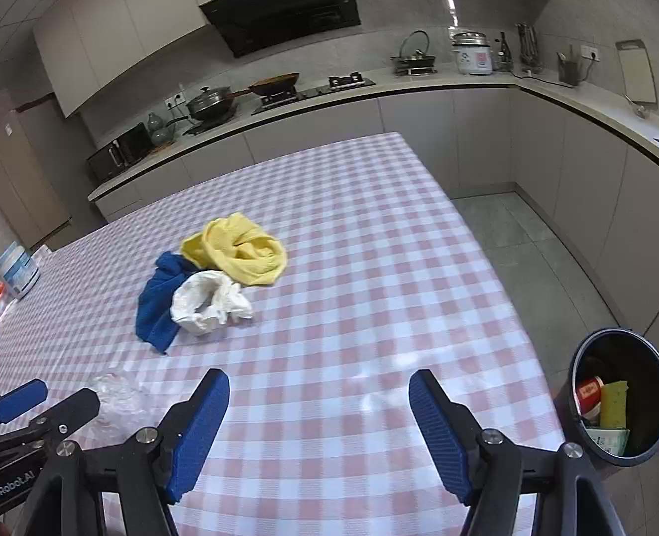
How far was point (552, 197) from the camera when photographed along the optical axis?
4.427ft

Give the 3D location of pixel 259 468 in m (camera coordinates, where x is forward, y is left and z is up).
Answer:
(0.171, 0.047, -0.136)

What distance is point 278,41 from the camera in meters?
1.615

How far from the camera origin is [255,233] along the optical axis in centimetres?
35.1

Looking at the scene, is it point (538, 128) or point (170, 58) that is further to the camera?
point (170, 58)

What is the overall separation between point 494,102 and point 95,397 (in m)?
2.018

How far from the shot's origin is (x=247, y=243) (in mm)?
348

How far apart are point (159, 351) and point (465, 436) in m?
0.305

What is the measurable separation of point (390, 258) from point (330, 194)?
0.178 meters

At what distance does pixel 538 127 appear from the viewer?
1256mm

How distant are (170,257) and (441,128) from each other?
1.709m

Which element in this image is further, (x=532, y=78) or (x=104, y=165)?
(x=104, y=165)

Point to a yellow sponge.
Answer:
[613,400]

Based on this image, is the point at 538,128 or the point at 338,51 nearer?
the point at 538,128

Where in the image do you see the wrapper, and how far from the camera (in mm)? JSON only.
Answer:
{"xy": [120, 398], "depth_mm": 197}

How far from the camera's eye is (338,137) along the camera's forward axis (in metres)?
1.622

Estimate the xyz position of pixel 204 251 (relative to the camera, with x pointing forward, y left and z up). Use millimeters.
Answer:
(349, 152, 21)

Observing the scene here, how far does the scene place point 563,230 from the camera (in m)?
1.320

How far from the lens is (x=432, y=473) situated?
145mm
